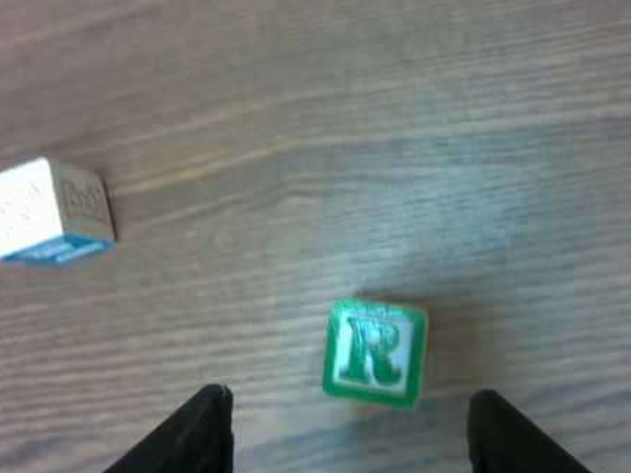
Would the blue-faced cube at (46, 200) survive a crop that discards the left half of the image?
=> no
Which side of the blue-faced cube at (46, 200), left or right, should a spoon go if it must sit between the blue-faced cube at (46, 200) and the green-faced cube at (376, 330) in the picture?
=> right
